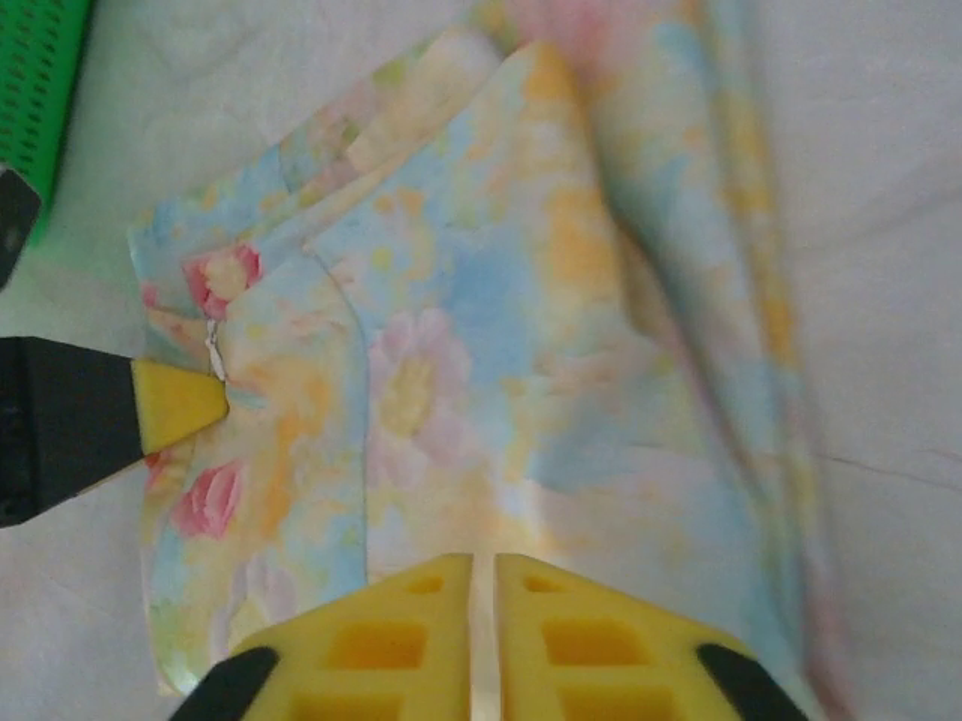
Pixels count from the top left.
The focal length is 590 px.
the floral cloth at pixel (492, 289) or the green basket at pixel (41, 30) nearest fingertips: the floral cloth
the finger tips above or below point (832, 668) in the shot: above
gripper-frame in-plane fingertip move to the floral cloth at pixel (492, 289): right by 0.3 cm, up by 2.3 cm
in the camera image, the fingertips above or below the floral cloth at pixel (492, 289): below
